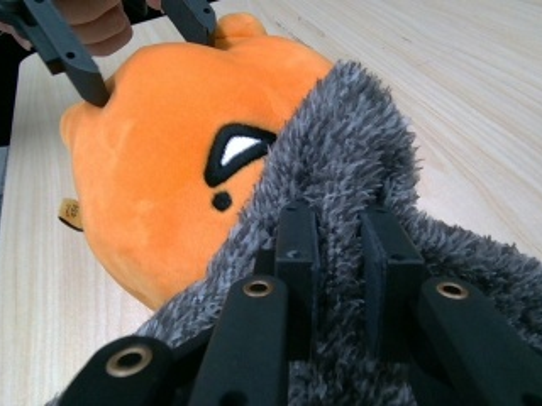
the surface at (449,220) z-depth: 189 millimeters.
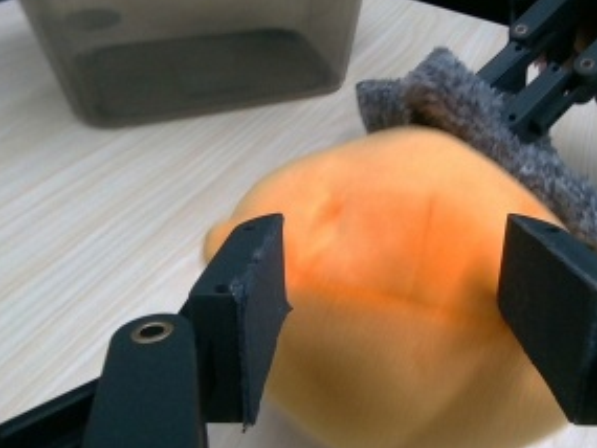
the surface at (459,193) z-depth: 101 millimeters.
